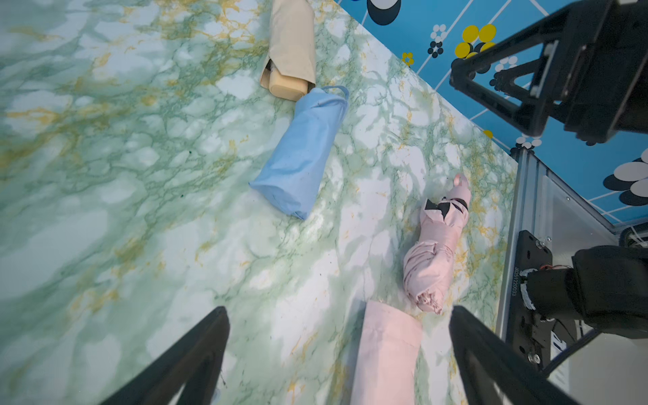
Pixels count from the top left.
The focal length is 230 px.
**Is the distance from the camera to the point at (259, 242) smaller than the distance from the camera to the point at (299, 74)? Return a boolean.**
True

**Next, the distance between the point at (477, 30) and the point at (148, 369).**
Approx. 61.5 cm

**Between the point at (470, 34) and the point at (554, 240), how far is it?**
Approx. 41.8 cm

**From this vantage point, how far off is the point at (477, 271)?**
Approx. 34.9 cm

